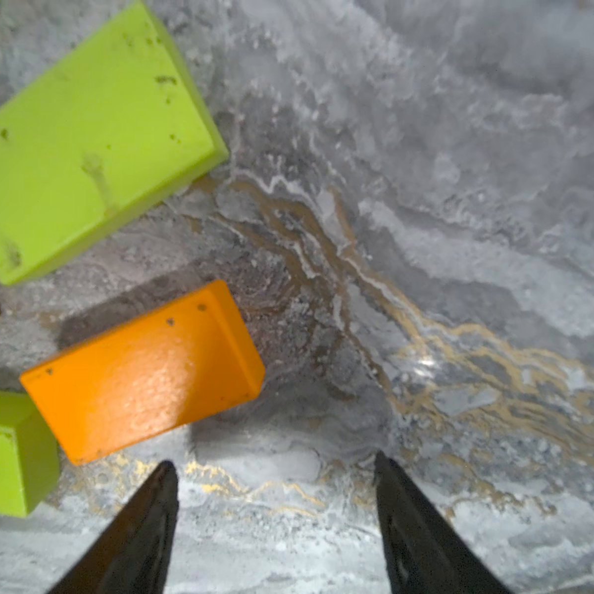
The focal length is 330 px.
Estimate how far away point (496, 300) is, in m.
0.089
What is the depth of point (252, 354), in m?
0.085
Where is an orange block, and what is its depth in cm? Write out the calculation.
Location: (142, 370)
Endpoints: (120, 326), (169, 429)
Apparent size = sqrt((169 - 120)**2 + (429 - 326)**2) = 114 px
Physical size ~ 2.7 cm
Depth = focal length * physical size / apparent size = 330 * 2.7 / 114 = 7.8 cm
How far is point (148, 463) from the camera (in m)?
0.109
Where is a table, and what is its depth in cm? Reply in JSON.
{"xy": [539, 256], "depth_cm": 8.6}
